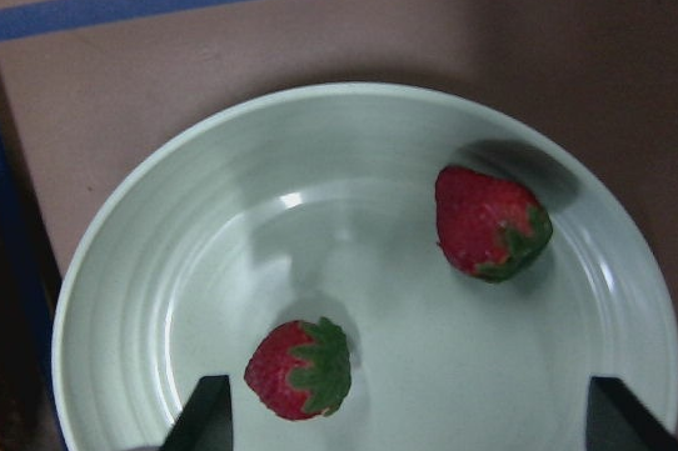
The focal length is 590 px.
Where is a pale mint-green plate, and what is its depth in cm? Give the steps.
Pixel: (285, 209)
Edges: (63, 292), (667, 292)
Apparent size = 667 − 63 = 604 px
Actual size ≈ 18.2 cm
Distance from the camera = focal length × actual size / apparent size = 590 × 18.2 / 604 = 17.8 cm
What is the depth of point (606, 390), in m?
0.130
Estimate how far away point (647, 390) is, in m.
0.187
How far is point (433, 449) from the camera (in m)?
0.212
